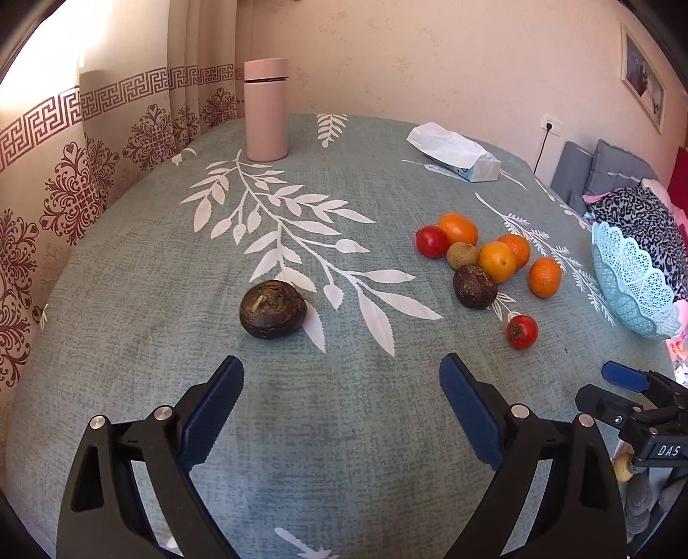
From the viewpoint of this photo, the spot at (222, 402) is 3.3 in away.
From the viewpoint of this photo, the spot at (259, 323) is 5.8 in away.
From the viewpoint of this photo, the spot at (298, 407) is 5.0 in away.
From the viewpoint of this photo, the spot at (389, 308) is 7.3 in away.
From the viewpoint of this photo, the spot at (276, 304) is 6.0 in away.
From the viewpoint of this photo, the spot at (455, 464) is 4.2 in away.
